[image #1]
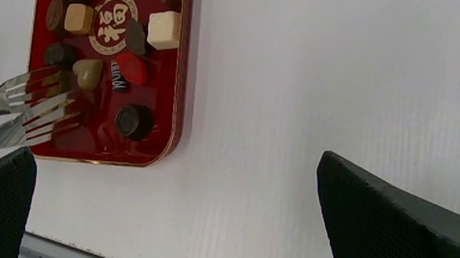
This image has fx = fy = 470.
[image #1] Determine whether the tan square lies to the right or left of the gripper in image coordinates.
left
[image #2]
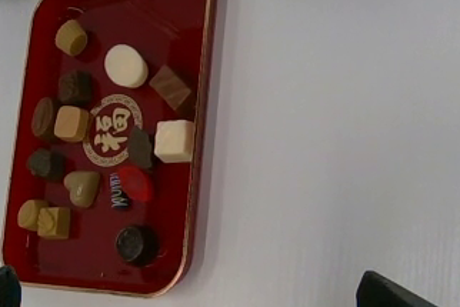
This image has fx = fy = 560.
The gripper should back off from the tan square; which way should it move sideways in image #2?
right
